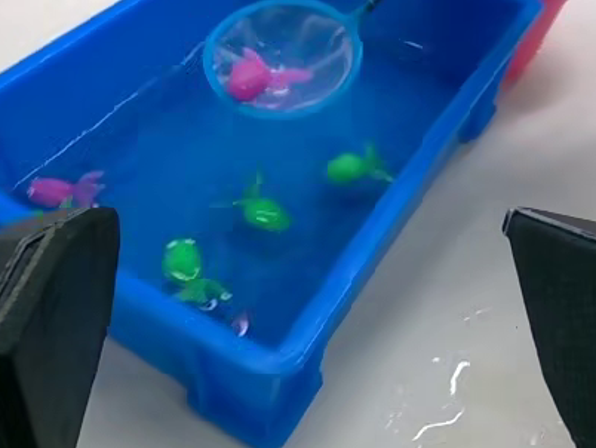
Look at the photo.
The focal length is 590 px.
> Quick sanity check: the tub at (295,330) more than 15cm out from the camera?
Yes.
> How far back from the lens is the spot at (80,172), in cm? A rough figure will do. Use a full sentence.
The camera is separated from the spot at (80,172) by 31cm.
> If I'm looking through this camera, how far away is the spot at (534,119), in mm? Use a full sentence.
From the viewpoint of this photo, the spot at (534,119) is 388mm away.
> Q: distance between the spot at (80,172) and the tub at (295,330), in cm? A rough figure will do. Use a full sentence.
The real-world distance between the spot at (80,172) and the tub at (295,330) is approximately 17cm.
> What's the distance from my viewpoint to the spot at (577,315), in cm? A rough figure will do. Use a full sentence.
Looking through the camera, the spot at (577,315) is about 8cm away.
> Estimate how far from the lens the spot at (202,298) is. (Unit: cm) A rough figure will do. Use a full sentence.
The spot at (202,298) is at a depth of 27cm.
